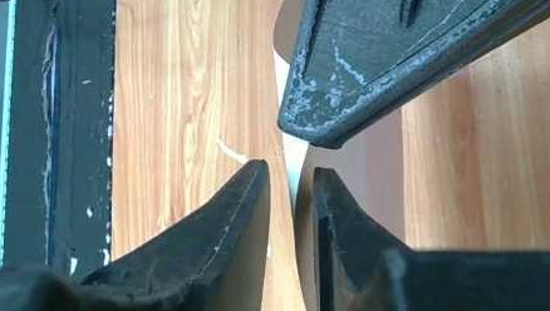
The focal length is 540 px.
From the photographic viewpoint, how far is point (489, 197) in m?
0.29

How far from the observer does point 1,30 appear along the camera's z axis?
503 mm

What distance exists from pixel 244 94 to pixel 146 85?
90 mm

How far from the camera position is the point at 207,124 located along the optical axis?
0.39 m

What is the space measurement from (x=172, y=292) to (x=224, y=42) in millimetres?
335

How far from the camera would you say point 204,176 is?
1.262 ft

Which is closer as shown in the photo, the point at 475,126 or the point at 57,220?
the point at 475,126

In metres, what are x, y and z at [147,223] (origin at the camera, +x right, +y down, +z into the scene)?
(-0.092, 0.049, 0.406)

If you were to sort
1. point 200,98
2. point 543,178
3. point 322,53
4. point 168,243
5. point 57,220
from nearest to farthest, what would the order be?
point 168,243 → point 322,53 → point 543,178 → point 200,98 → point 57,220

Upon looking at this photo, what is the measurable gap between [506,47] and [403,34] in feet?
0.69

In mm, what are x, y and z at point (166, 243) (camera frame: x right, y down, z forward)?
(-18, 15, 94)

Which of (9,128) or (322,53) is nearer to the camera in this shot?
(322,53)

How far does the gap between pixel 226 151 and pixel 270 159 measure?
0.04m

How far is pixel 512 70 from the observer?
0.938ft

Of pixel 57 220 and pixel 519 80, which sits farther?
pixel 57 220

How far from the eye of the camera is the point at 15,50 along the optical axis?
491 millimetres

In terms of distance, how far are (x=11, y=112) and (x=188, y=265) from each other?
1.514 ft

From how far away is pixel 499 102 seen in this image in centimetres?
28.9

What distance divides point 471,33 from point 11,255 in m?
0.46

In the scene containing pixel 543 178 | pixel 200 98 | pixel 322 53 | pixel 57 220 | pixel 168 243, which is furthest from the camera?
pixel 57 220

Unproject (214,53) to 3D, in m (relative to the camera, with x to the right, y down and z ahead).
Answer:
(-0.043, -0.074, 0.387)

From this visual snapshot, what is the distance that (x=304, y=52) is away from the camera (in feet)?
0.40

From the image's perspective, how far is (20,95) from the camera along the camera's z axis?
483 millimetres
